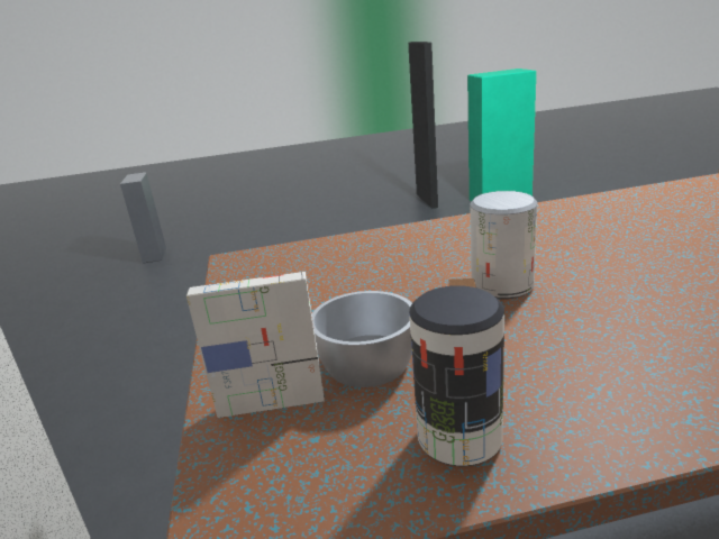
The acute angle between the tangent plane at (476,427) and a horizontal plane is 90°.
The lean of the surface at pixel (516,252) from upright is 0°.
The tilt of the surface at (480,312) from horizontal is 0°.
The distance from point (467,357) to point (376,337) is 8.4 inches.
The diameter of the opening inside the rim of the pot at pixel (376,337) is 3.7 inches.
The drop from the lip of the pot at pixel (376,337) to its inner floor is 1.8 inches.
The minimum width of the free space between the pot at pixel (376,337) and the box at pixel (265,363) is 0.3 inches.
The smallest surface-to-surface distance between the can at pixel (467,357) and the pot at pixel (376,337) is 2.1 inches.
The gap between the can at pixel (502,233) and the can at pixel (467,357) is 8.0 inches.
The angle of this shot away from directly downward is 66°.
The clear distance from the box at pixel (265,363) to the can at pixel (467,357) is 3.7 inches.
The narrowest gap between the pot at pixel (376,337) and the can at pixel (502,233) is 5.1 inches.
